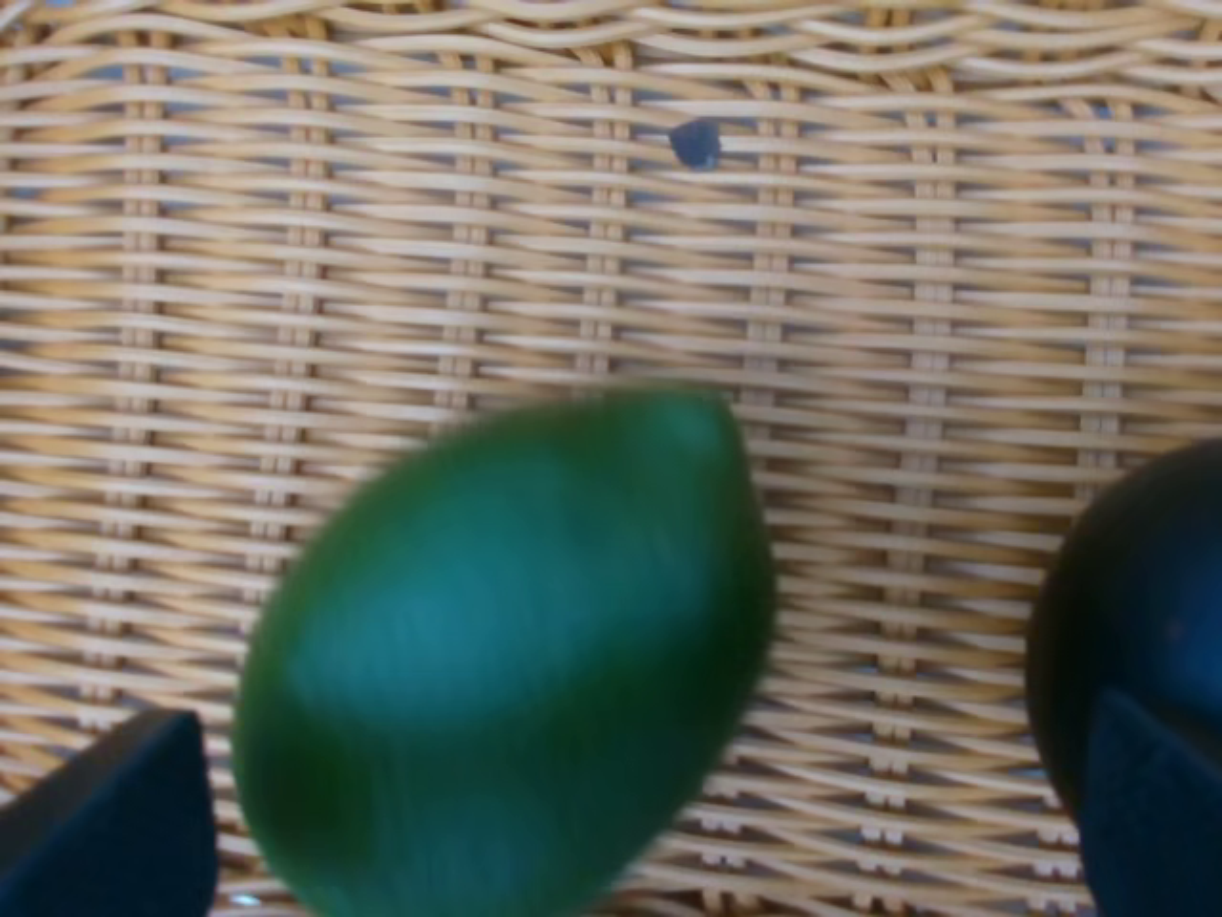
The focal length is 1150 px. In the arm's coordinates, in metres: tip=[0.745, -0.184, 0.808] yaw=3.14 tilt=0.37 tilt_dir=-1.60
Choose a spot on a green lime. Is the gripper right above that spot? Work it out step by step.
Green lime: pixel (506, 650)
Where the gripper would land: (649, 736)
Error right in the image: about -0.015 m
Error up in the image: about 0.011 m
Image right, in the arm's axes = (cos(yaw), sin(yaw)) = (cos(3.14), sin(3.14)) = (-1.000, 0.002)
Image up, in the arm's axes = (-sin(yaw), cos(yaw)) = (-0.002, -1.000)
Move = error right * image right + error up * image up = -0.015 * (-1.000, 0.002) + 0.011 * (-0.002, -1.000) = (0.015, -0.011) m
Goal = tip + move = (0.745, -0.184) + (0.015, -0.011) = (0.760, -0.195) m
Distance to move = sqrt(0.015^2 + (-0.011)^2) = 0.019 m
Lined up (within 0.02 m)? 0.019 < 0.02, so yes
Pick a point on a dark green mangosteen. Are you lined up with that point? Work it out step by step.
Dark green mangosteen: pixel (1131, 631)
Where the gripper would land: (649, 736)
Error right in the image: about 0.055 m
Error up in the image: about 0.012 m
Image right, in the arm's axes = (cos(yaw), sin(yaw)) = (cos(3.14), sin(3.14)) = (-1.000, 0.002)
Image up, in the arm's axes = (-sin(yaw), cos(yaw)) = (-0.002, -1.000)
Move = error right * image right + error up * image up = 0.055 * (-1.000, 0.002) + 0.012 * (-0.002, -1.000) = (-0.055, -0.012) m
Goal = tip + move = (0.745, -0.184) + (-0.055, -0.012) = (0.690, -0.196) m
Distance to move = sqrt((-0.055)^2 + (-0.012)^2) = 0.056 m
Lined up (within 0.02 m)? 0.056 >= 0.02, so no
